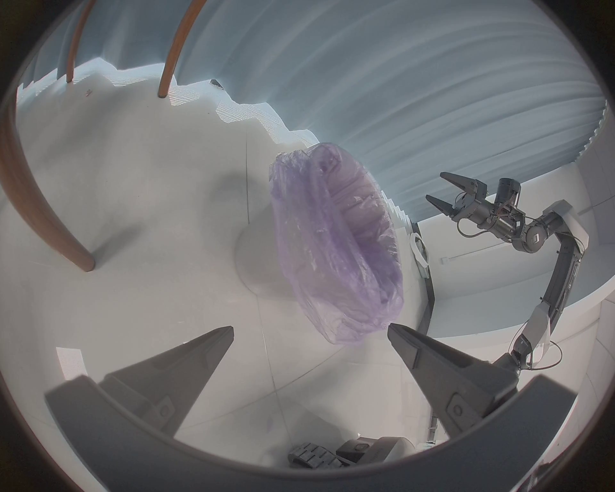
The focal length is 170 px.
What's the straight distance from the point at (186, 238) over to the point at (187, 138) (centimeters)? 24
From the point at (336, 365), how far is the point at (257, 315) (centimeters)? 30
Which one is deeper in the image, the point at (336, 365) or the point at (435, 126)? point at (435, 126)
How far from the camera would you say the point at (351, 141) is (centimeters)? 66
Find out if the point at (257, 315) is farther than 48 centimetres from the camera nope
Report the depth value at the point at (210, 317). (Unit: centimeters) 25
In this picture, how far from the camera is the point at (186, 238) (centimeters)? 25
